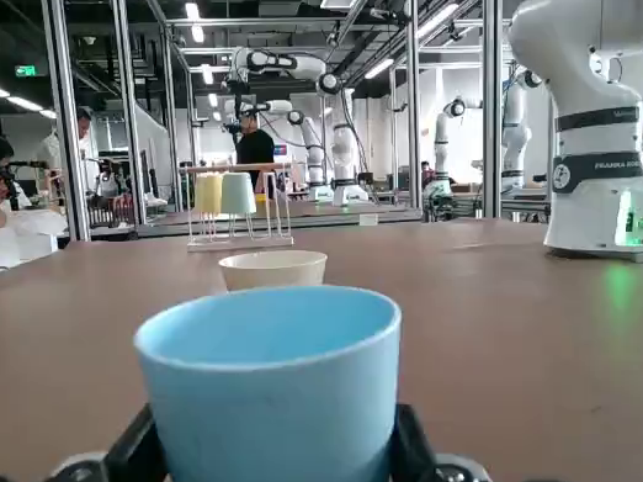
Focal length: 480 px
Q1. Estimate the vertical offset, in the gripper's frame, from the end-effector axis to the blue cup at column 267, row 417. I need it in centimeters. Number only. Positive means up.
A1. 2.4

